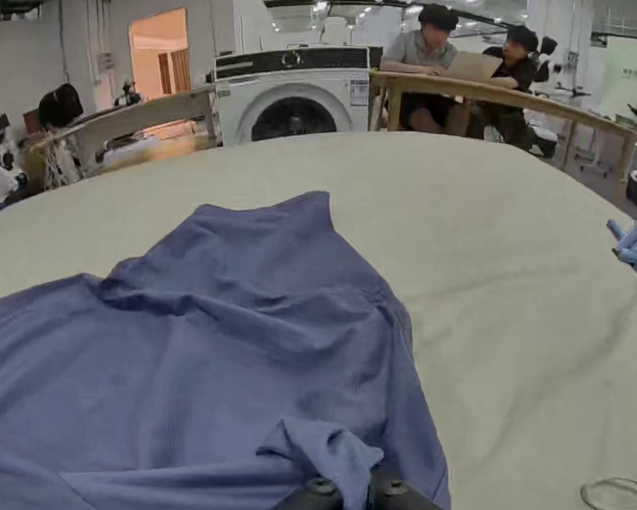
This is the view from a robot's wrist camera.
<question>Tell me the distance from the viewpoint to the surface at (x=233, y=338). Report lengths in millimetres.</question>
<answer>Looks like 261 millimetres.</answer>
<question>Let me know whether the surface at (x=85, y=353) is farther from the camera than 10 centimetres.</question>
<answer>Yes.</answer>
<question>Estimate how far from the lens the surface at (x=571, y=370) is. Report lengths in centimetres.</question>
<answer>Close to 16.8 centimetres.</answer>
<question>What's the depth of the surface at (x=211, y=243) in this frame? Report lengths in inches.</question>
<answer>Looks like 11.2 inches.</answer>
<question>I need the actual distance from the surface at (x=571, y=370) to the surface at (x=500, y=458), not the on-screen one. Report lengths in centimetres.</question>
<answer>It's about 9.6 centimetres.</answer>
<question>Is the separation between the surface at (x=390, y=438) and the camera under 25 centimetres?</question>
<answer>Yes.</answer>
